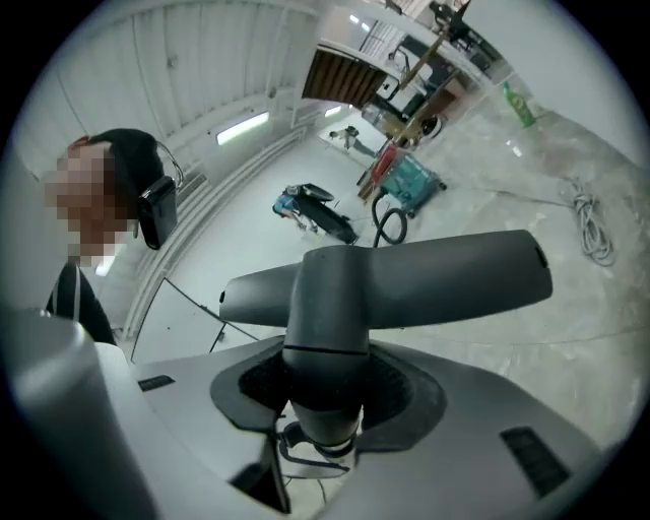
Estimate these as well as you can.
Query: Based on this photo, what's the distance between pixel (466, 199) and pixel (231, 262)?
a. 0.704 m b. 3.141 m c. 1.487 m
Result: b.
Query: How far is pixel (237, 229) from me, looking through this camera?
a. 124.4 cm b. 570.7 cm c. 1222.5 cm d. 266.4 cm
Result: d.
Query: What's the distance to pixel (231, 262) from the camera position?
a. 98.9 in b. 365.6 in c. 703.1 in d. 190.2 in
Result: a.
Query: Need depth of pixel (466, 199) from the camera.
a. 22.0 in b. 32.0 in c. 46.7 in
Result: a.
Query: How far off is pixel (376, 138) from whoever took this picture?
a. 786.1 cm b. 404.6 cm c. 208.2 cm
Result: b.
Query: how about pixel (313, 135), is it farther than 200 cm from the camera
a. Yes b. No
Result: a.
